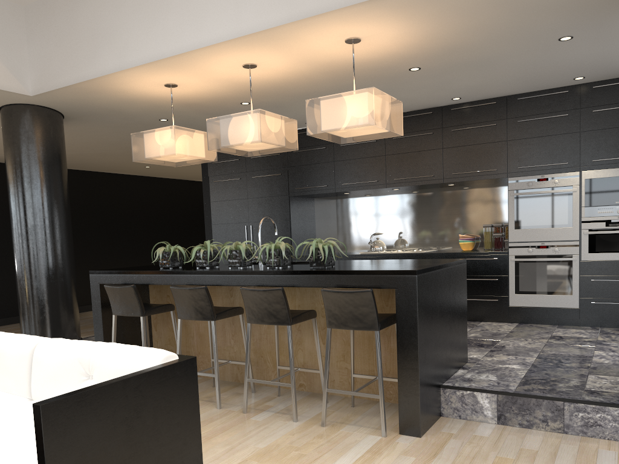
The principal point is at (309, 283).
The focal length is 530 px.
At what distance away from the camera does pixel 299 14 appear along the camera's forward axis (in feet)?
11.6

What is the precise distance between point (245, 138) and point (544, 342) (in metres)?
3.27

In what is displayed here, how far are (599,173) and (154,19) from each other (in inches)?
175

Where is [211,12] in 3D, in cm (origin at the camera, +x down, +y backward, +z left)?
(-198, -390, 71)

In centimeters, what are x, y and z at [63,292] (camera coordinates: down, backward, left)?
(10, -570, 263)

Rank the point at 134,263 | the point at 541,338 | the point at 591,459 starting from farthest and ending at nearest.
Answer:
the point at 134,263 → the point at 541,338 → the point at 591,459

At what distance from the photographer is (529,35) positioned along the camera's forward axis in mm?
4013

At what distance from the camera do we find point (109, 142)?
7616mm

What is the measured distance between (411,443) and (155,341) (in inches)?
119

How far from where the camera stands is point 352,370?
13.0 ft

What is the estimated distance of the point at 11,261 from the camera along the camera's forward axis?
9116mm

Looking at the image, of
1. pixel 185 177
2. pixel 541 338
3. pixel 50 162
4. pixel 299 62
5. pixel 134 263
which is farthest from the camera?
pixel 185 177

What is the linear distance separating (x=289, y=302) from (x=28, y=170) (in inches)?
123

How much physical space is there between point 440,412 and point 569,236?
298cm

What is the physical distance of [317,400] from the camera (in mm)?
4242

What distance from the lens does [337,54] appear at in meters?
4.25

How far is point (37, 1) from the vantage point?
4.89 meters

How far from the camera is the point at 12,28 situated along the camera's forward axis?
16.1 ft

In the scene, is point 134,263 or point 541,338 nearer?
point 541,338

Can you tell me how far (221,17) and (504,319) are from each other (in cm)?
430

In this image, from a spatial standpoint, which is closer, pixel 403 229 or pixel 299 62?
pixel 299 62

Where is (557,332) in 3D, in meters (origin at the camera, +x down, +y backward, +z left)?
(0.50, -5.40, -2.51)
